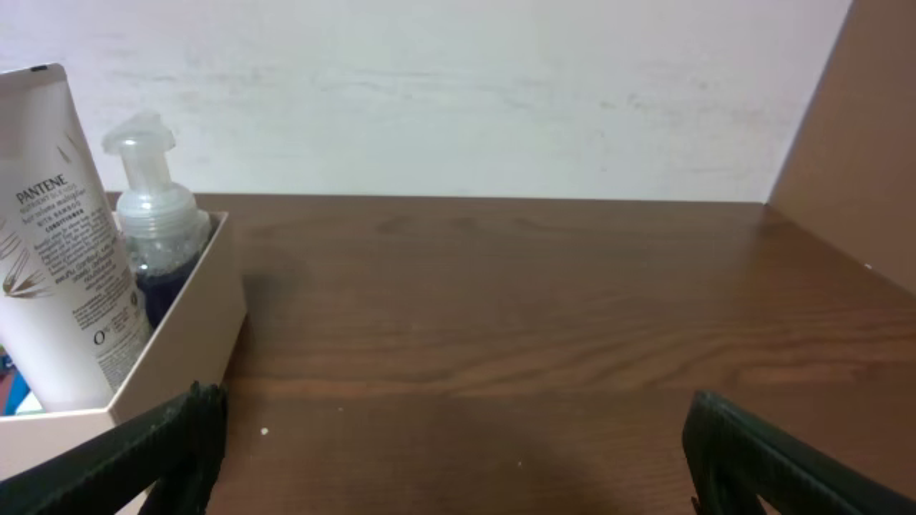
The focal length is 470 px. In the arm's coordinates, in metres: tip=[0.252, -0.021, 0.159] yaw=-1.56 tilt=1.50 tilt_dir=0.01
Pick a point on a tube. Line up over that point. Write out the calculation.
Tube: pixel (57, 231)
Going straight down, the gripper lands: below the image
Offset right in the image ≈ -0.157 m
Offset up in the image ≈ 0.096 m
Image right, in the arm's axes = (cos(yaw), sin(yaw)) = (cos(-1.56), sin(-1.56)) = (0.011, -1.000)
Image up, in the arm's axes = (-sin(yaw), cos(yaw)) = (1.000, 0.011)
Move = offset right * image right + offset up * image up = -0.157 * (0.011, -1.000) + 0.096 * (1.000, 0.011) = (0.094, 0.158) m
Target = tip + move = (0.252, -0.021) + (0.094, 0.158) = (0.346, 0.137) m
Distance to move = sqrt(0.094^2 + 0.158^2) = 0.184 m
Lined up before moving (within 0.02 m)? 0.184 >= 0.02, so no
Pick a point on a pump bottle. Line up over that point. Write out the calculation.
Pump bottle: pixel (155, 215)
Going straight down, the gripper lands: below the image
Offset right in the image ≈ -0.175 m
Offset up in the image ≈ 0.178 m
Image right, in the arm's axes = (cos(yaw), sin(yaw)) = (cos(-1.56), sin(-1.56)) = (0.011, -1.000)
Image up, in the arm's axes = (-sin(yaw), cos(yaw)) = (1.000, 0.011)
Move = offset right * image right + offset up * image up = -0.175 * (0.011, -1.000) + 0.178 * (1.000, 0.011) = (0.176, 0.177) m
Target = tip + move = (0.252, -0.021) + (0.176, 0.177) = (0.428, 0.156) m
Distance to move = sqrt(0.176^2 + 0.177^2) = 0.250 m
Lined up before moving (within 0.02 m)? 0.250 >= 0.02, so no
